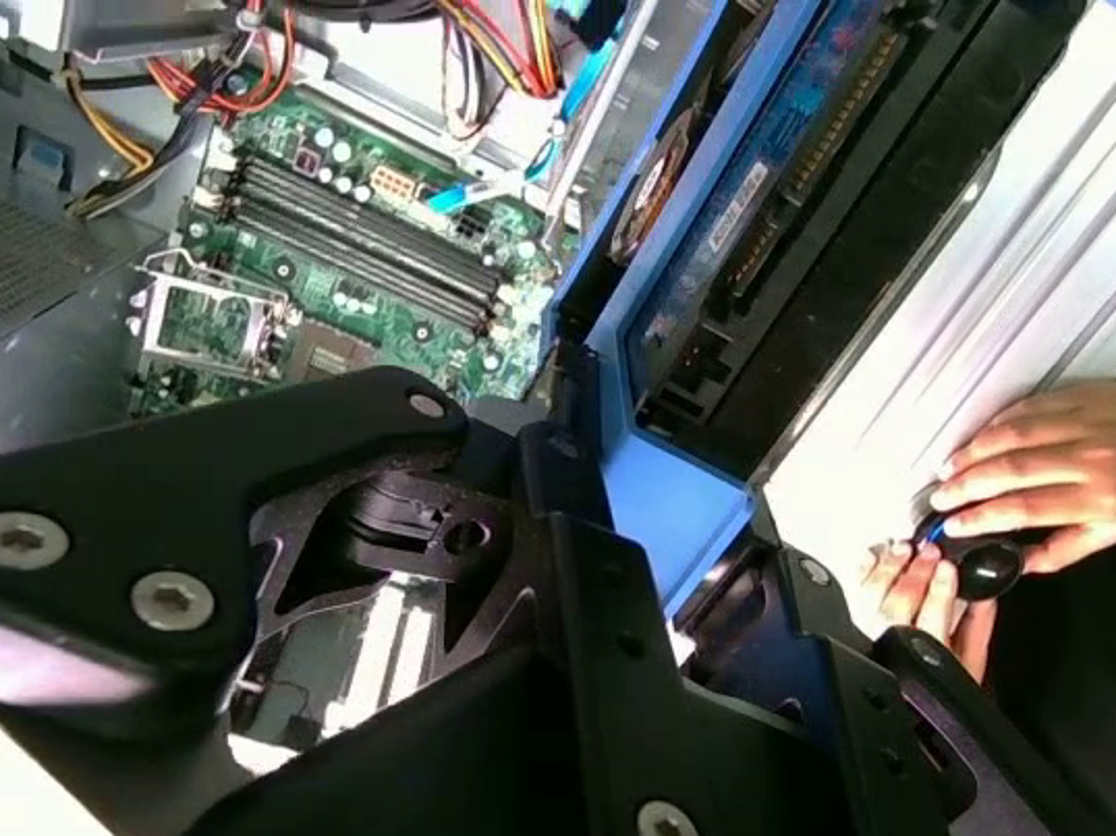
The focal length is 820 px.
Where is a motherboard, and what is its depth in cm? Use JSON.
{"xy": [312, 268], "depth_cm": 41.4}
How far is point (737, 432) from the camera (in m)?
0.134
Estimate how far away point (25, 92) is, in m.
0.378
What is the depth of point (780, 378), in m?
0.130
